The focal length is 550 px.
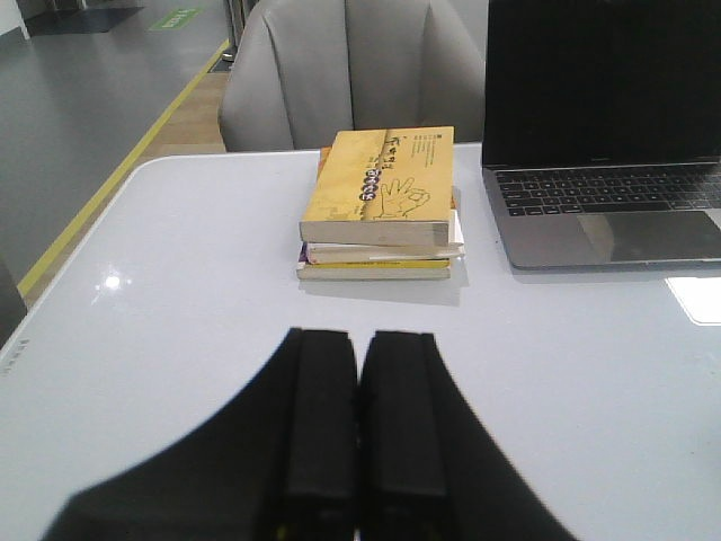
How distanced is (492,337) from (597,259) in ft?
0.49

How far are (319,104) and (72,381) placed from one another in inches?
27.35

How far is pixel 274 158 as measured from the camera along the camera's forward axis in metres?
0.79

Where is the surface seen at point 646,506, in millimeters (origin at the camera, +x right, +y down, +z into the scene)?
(181, 166, 354)

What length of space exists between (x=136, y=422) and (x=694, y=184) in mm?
636

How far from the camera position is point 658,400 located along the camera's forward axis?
1.371 ft

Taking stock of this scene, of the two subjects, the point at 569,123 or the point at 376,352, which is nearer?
the point at 376,352

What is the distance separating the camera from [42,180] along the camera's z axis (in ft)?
7.96

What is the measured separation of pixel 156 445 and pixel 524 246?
0.39 meters

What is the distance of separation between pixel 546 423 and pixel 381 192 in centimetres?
26.7

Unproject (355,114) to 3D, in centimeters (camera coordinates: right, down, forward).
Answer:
(-1.2, -25.3, 106.9)

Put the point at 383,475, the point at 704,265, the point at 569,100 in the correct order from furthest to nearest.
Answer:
1. the point at 569,100
2. the point at 704,265
3. the point at 383,475

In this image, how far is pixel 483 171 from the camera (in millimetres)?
701

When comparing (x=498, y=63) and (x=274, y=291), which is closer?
(x=274, y=291)

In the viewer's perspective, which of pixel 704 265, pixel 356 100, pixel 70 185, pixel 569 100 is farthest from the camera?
pixel 70 185

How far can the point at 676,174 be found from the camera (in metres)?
0.67

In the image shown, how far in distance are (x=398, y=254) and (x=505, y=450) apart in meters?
0.21

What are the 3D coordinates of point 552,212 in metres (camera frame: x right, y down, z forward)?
(0.212, -0.036, 0.615)

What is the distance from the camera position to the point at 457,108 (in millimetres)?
951

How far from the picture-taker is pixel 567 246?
0.56 m

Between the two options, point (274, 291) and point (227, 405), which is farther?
point (274, 291)

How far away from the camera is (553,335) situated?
0.48 meters

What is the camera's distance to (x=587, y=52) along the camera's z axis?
643 mm
